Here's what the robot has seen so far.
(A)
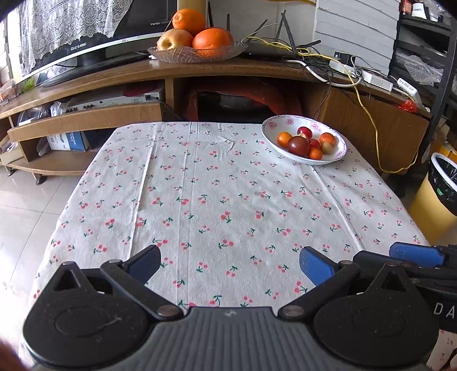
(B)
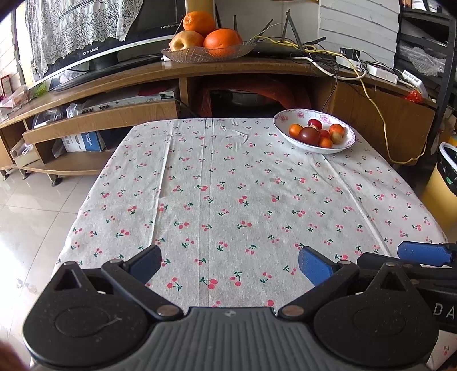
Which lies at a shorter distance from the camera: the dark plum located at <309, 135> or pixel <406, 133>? The dark plum located at <309, 135>.
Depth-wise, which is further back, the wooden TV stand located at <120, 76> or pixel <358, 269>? The wooden TV stand located at <120, 76>.
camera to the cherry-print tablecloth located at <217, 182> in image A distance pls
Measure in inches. 13.1 in.
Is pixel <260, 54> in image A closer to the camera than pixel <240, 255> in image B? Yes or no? No.
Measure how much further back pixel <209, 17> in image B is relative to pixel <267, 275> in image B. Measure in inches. 7.1 in.
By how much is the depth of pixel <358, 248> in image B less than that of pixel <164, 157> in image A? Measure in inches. 5.4 in.
